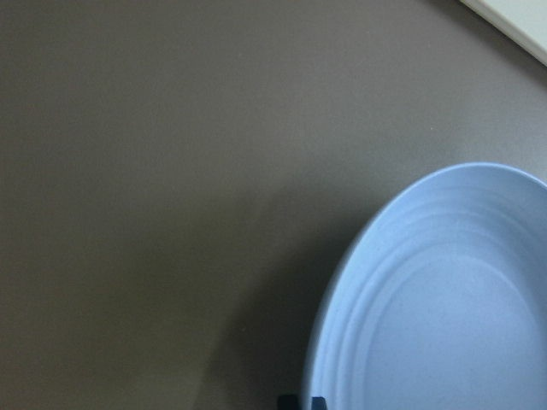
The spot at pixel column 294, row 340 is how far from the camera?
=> 7.3 in.
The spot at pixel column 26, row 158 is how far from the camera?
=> 6.1 in.
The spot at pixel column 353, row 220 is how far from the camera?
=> 8.2 in.
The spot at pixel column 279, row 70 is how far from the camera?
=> 8.1 in.
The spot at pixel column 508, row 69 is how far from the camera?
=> 10.8 in.
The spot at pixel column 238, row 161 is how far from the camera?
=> 7.4 in.
